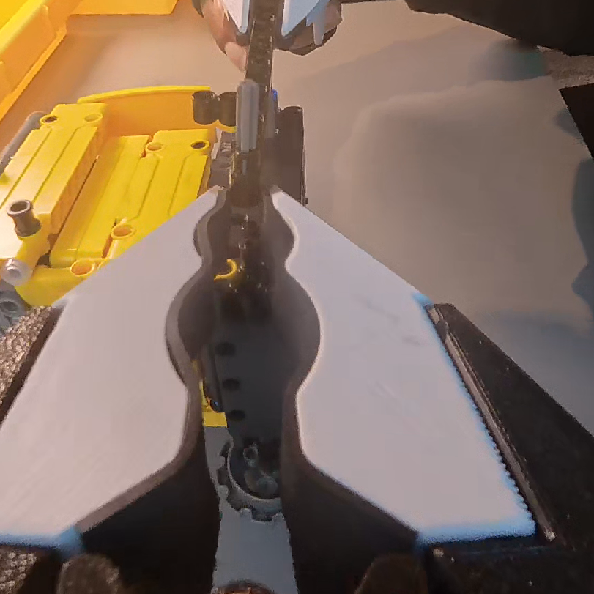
(1) Is pixel (378, 382) more than 3.4 cm from where the picture was taken? Reply YES or NO.
Solution: YES
(2) Is pixel (481, 159) more than 50 cm from where the picture was taken? Reply YES or NO.
Solution: NO
(3) Is pixel (449, 429) more than 4 cm from where the picture was taken? Reply YES or NO.
Solution: YES
(4) Is pixel (91, 316) more than 4.7 cm from where the picture was taken? Reply YES or NO.
Solution: YES
(5) Is pixel (215, 439) more than 10 cm from where the picture was taken? Reply YES or NO.
Solution: YES
(6) Is pixel (55, 70) more than 90 cm from where the picture was taken? Reply YES or NO.
Solution: NO
(7) Give me the depth of pixel (50, 394). Reply in plain English.
Solution: Seen from the camera, pixel (50, 394) lies at a depth of 7.9 cm.
(8) How far is it from pixel (449, 429) over to pixel (91, 316)? Reply in plain English.
Solution: Measured in 3D, the distance from pixel (449, 429) to pixel (91, 316) is 5.6 cm.
